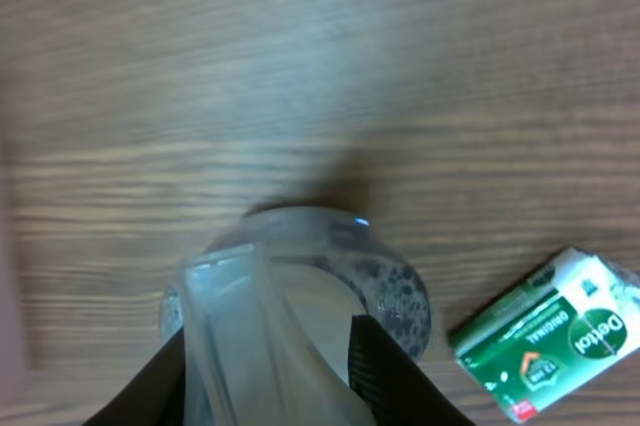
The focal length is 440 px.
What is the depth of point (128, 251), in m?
0.270
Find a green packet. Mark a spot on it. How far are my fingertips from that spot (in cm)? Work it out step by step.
Where the fingertips would meet: pixel (277, 341), depth ≈ 9.5 cm
Green packet: pixel (572, 321), depth ≈ 22.2 cm
Ahead = object depth - fingertip depth = 22.2 - 9.5 = 12.7 cm
Right of the fingertips ≈ 14.9 cm
Down from the fingertips ≈ 3.8 cm
Straight-line distance = √(ahead² + right² + down²) = √(12.7² + 14.9² + 3.8²) = 19.9 cm
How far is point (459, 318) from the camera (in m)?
0.256
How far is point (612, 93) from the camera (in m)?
0.229
